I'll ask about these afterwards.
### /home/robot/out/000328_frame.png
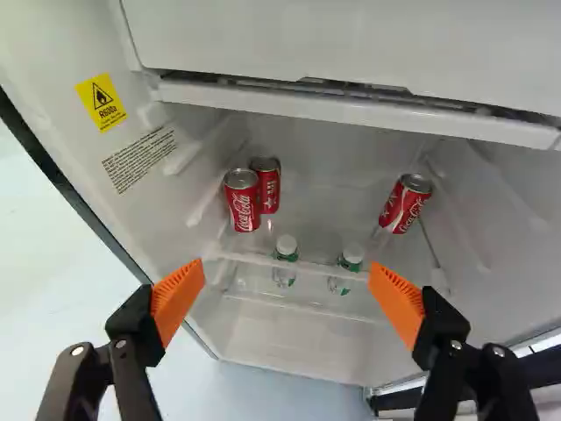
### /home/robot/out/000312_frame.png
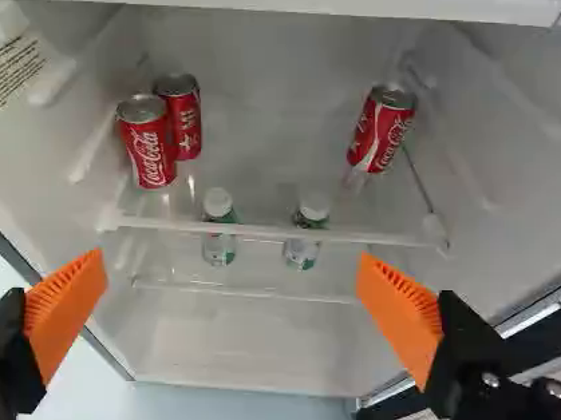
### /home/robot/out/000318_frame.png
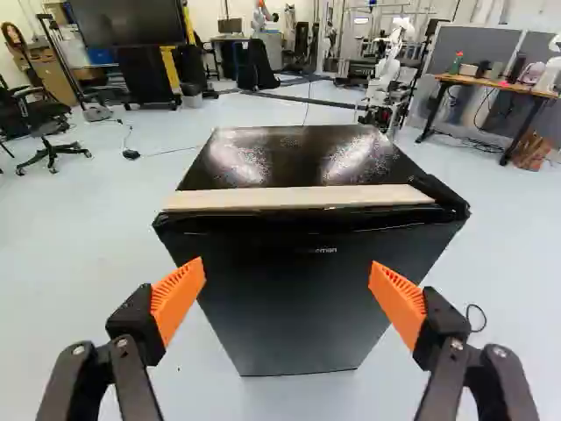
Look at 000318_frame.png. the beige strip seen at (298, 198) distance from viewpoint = 351 millimeters.
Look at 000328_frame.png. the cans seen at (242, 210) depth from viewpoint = 343 millimeters.
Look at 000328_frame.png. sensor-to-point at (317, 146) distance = 477 millimeters.
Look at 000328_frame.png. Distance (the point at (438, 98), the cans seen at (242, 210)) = 277 millimeters.
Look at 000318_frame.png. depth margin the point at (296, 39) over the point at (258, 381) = 5217 millimeters.
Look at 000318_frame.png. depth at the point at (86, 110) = 3168 millimeters.
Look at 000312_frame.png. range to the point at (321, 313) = 689 millimeters.
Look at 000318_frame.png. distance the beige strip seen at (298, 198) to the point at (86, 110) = 4556 millimeters.
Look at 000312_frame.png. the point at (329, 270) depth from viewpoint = 545 millimeters.
